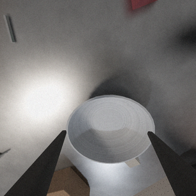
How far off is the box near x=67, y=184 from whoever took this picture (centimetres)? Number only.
24.6

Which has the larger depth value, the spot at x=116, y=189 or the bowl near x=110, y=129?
spot at x=116, y=189

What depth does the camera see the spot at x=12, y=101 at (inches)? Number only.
8.0

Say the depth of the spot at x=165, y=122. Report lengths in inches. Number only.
8.0

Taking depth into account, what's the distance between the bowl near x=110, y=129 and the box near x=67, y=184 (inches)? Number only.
6.9

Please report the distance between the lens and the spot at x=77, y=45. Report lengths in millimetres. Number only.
156

